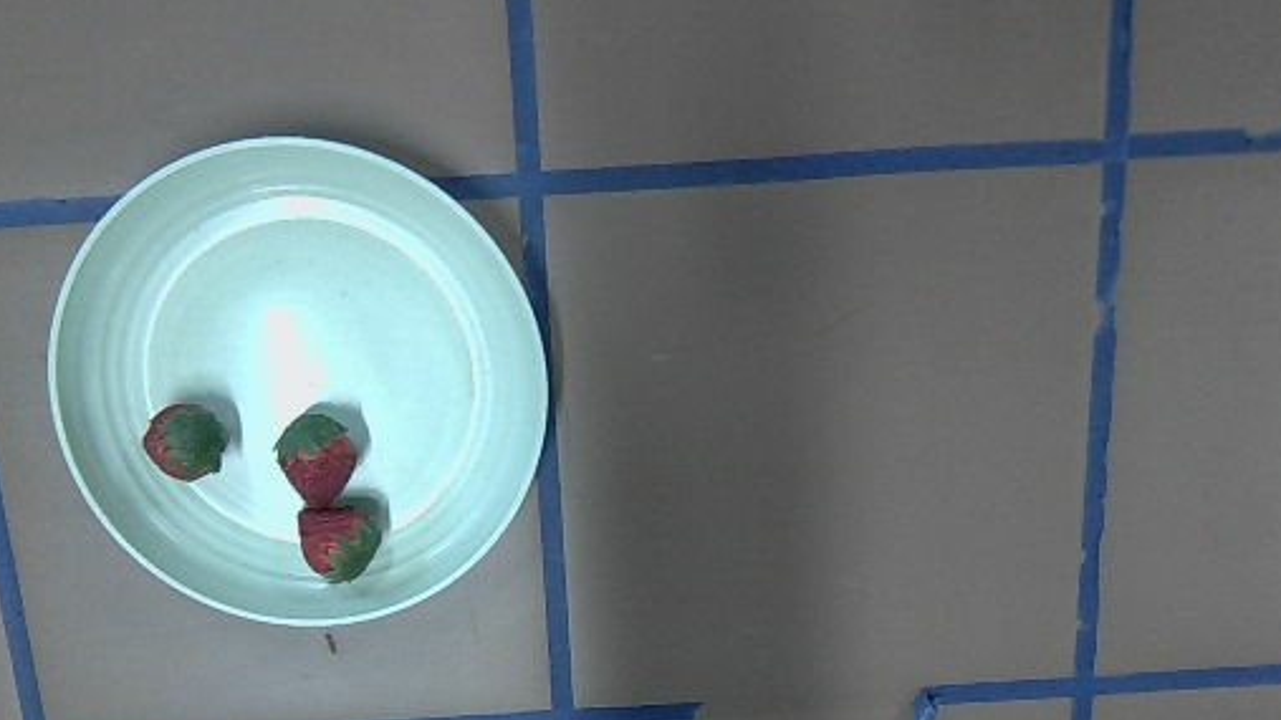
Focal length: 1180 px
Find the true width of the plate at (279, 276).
Approximately 19.7 centimetres.
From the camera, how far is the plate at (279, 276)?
It's 47.9 centimetres away.
